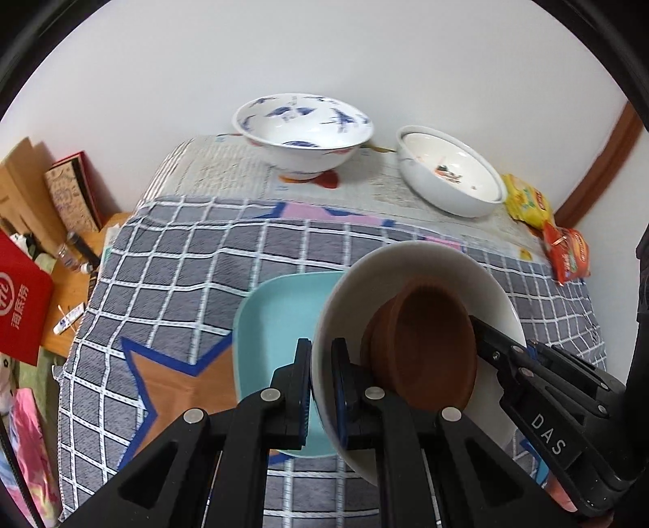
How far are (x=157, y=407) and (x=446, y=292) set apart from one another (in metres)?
0.22

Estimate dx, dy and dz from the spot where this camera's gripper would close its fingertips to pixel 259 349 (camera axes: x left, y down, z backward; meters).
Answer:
(0.048, 0.019, -0.061)

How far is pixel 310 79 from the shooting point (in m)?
0.29

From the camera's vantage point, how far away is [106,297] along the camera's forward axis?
19.0cm

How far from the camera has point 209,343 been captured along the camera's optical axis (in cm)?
18.4

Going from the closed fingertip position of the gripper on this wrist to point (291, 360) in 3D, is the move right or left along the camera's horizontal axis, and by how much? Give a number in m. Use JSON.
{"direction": "left", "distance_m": 0.024}

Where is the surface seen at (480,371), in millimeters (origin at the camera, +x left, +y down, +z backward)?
(-97, 54, -122)

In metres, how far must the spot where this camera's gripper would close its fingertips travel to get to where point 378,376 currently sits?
0.04

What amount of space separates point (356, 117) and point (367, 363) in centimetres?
33.6

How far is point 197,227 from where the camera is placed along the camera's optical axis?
24.9 cm

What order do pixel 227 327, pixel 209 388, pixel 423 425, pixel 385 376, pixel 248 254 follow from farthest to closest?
pixel 248 254, pixel 227 327, pixel 209 388, pixel 385 376, pixel 423 425

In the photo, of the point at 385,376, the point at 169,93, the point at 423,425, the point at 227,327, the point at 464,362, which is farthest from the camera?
the point at 169,93

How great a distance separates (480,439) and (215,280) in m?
0.22

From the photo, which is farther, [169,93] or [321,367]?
[169,93]

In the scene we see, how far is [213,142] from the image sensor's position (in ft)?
1.12

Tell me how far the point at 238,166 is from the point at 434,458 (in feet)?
1.22

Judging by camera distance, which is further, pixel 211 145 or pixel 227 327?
pixel 211 145

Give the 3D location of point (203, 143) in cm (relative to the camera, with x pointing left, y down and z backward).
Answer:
(19.5, -23.2, -34.0)

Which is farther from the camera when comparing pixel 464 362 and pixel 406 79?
pixel 406 79

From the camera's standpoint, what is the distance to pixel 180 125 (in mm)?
333

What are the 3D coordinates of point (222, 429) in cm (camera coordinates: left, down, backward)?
(3.1, 4.6, -6.4)

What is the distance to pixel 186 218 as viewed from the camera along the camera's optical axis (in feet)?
0.84

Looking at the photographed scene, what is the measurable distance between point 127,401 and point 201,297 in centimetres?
11.6

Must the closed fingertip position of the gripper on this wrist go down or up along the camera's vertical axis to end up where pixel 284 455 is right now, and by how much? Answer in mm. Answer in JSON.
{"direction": "down", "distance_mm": 102}

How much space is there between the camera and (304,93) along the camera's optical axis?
1.033ft

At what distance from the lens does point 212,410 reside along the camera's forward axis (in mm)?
162

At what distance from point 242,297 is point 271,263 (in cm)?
4.3
